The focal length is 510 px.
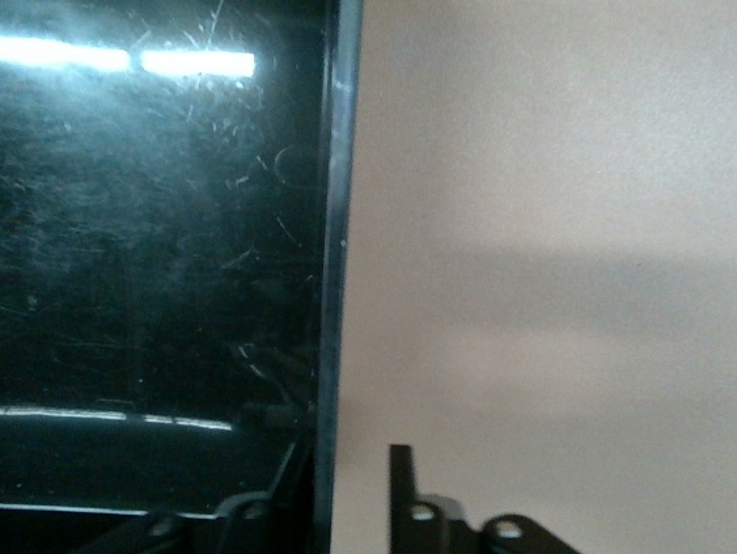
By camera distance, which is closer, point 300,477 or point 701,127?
point 300,477

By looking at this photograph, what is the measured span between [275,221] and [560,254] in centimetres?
11.0

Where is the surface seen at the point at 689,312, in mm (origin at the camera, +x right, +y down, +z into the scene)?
(130, 14, 199)

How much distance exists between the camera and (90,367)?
0.661 feet

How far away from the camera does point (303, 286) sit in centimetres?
19.3

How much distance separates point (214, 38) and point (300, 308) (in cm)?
10.0

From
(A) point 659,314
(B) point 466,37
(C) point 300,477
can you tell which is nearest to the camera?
(C) point 300,477

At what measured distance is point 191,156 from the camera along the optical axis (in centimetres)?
18.4

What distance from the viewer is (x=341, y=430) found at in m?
0.211

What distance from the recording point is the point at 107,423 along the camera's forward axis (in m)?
0.207

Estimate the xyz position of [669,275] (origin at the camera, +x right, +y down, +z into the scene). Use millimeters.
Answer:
(120, -1, 196)

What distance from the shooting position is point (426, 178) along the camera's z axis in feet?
0.621

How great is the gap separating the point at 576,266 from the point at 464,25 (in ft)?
0.323

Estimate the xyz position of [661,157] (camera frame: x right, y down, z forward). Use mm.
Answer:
(110, -45, 187)

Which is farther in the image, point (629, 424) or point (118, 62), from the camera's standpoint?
point (629, 424)

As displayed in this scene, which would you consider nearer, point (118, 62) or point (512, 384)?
point (118, 62)

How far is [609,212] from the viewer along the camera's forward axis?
7.52 inches

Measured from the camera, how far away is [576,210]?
191mm

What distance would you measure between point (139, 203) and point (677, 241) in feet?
0.671

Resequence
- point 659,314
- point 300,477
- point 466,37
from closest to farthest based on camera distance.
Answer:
point 300,477, point 466,37, point 659,314

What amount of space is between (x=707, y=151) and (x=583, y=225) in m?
0.053

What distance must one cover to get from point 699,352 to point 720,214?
0.057 m

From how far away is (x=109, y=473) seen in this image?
0.690ft
